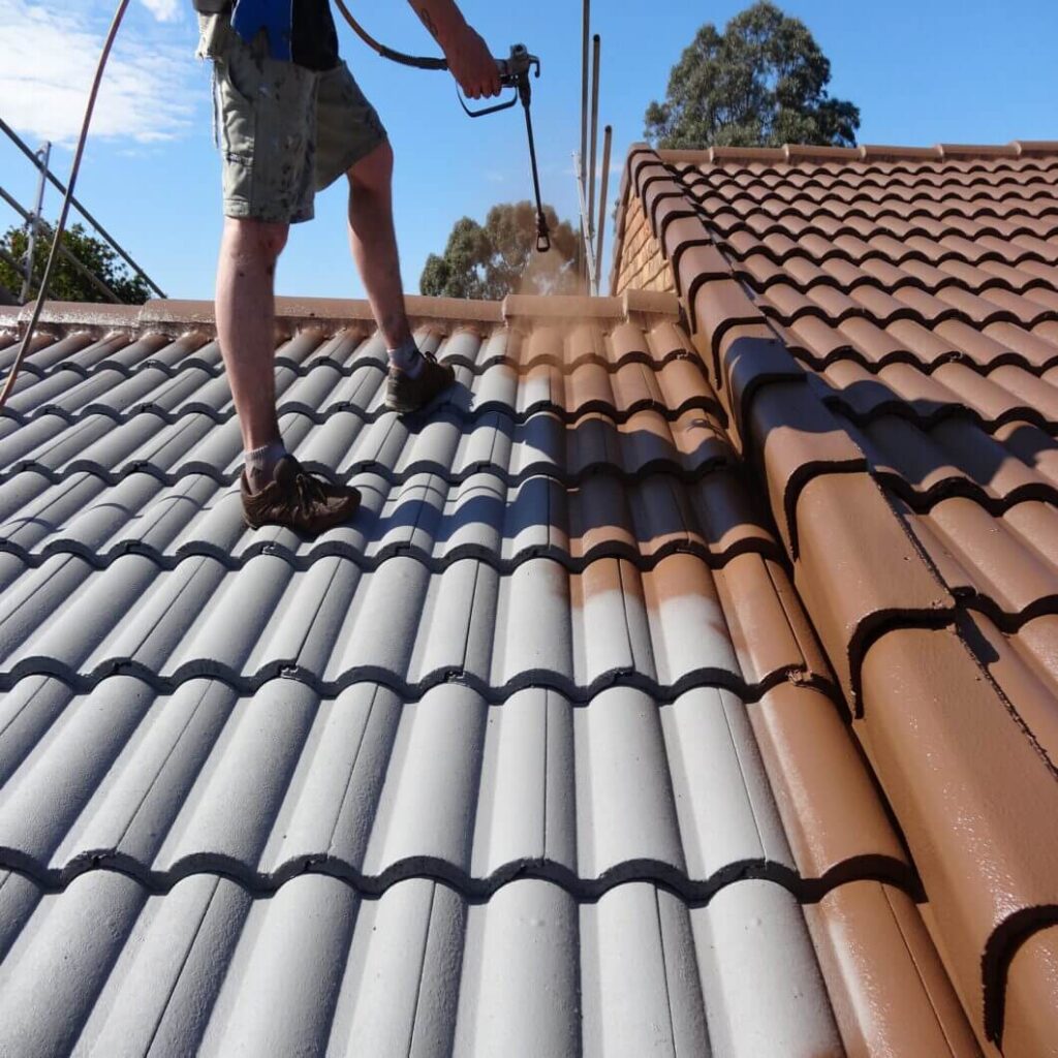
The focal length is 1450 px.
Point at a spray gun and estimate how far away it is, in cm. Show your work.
Pixel: (523, 93)
Edges: (512, 44), (543, 252)
Size in pixels = sqrt((543 - 512)^2 + (252 - 44)^2) = 210 px
Real size: about 52.8 cm
Distance = focal length * real size / size in pixels = 1450 * 52.8 / 210 = 364.6 cm
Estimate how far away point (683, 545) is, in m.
3.075
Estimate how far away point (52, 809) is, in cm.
254.2
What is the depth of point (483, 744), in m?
2.649
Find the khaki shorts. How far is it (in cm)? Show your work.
Pixel: (280, 125)
Edges: (215, 14), (318, 188)
Size in pixels = sqrt((318 - 215)^2 + (188 - 14)^2) = 202 px
Real size: about 45.6 cm
Distance = focal length * real size / size in pixels = 1450 * 45.6 / 202 = 327.3 cm
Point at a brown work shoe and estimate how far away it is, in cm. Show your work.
Pixel: (298, 500)
Edges: (243, 497), (359, 503)
Size in pixels = sqrt((359 - 243)^2 + (503 - 497)^2) = 116 px
Real size: about 26.2 cm
Distance = focal length * real size / size in pixels = 1450 * 26.2 / 116 = 327.5 cm
